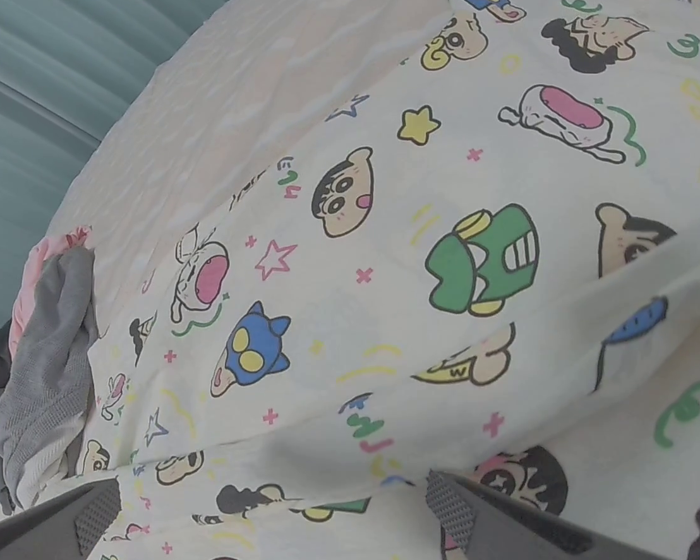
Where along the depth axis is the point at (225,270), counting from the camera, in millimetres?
The depth is 193 millimetres.
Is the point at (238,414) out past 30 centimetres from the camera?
No
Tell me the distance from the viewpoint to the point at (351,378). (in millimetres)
Roughly 134 millimetres from the viewpoint.
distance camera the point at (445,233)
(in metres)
Somewhere near 0.144 metres.
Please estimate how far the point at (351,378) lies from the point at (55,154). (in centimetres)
Best guess: 163.1 centimetres.
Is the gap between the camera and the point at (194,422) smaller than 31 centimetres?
Yes
